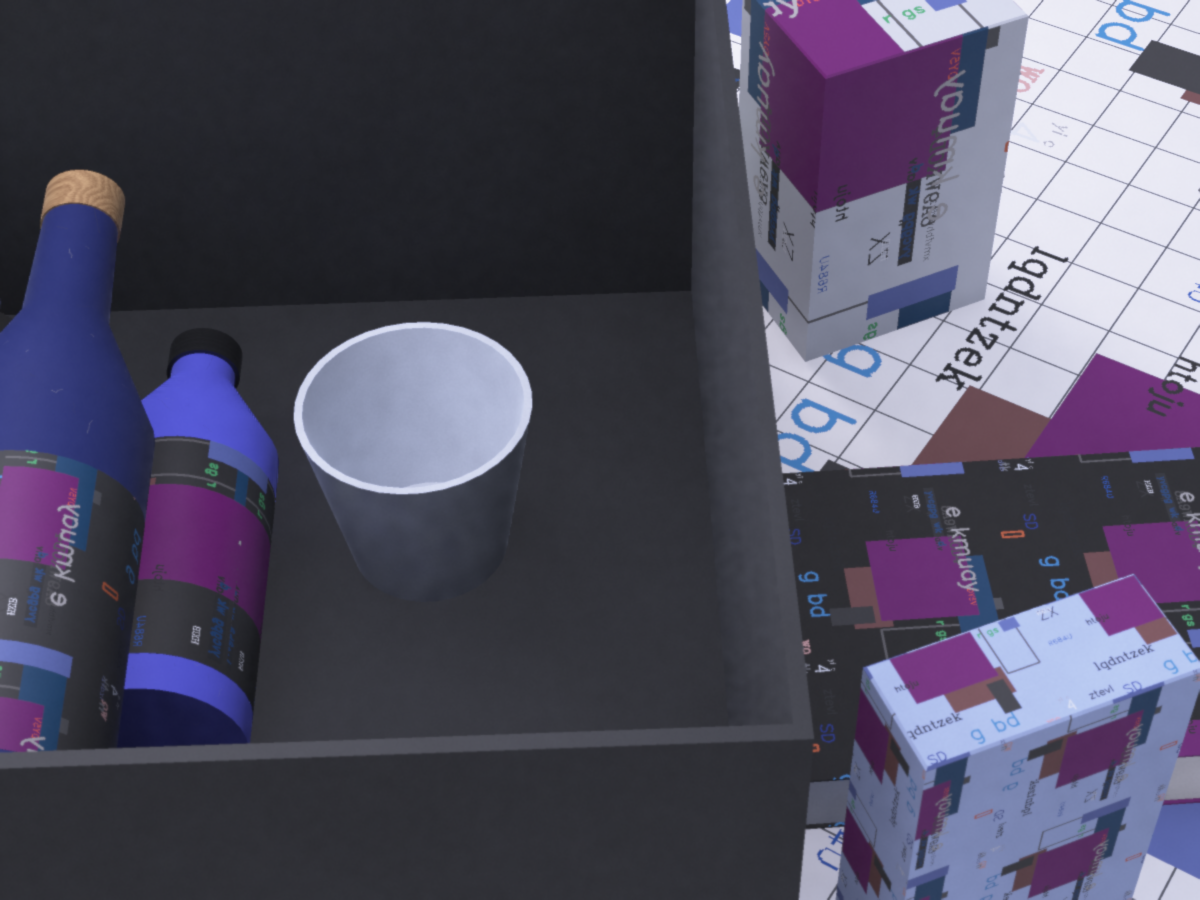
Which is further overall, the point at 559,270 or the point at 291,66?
the point at 559,270

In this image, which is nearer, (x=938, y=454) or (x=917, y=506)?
(x=917, y=506)

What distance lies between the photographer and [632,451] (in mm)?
867

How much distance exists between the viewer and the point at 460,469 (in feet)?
2.772

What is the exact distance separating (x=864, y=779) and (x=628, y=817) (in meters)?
0.098

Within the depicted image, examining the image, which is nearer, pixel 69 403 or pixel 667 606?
pixel 69 403

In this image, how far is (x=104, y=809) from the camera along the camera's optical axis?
51.9 cm

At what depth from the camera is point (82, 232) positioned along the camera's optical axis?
0.771m

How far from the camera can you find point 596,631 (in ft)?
2.632

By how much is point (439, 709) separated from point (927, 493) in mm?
208

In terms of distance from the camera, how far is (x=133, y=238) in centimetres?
90.1

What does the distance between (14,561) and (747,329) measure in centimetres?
24.4

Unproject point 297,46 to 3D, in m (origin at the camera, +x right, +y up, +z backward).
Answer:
(-0.122, 0.162, -0.829)

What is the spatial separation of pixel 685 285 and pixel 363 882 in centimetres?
43.8

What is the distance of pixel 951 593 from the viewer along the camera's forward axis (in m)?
0.775

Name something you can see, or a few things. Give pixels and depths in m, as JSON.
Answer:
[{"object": "cup", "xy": [418, 436], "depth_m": 0.837}, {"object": "box", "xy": [875, 158], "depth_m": 0.833}]

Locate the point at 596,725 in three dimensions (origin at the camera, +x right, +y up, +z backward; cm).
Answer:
(-0.1, -10.3, -77.2)

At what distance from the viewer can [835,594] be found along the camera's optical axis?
77.6cm
